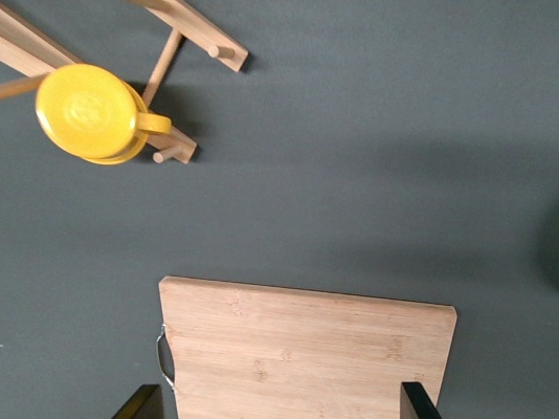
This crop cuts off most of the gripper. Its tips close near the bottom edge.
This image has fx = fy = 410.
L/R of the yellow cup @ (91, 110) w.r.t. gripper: left
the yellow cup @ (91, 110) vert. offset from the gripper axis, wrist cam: 157 millimeters up
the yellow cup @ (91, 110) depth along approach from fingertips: 145 millimeters
